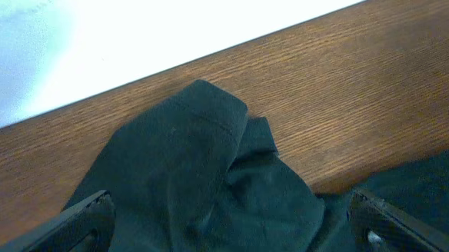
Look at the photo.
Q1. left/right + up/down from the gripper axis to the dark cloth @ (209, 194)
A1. left by 1.6 cm; down by 5.7 cm

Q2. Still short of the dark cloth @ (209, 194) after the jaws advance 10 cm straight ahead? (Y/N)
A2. N

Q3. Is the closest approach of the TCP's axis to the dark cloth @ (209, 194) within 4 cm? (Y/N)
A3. N

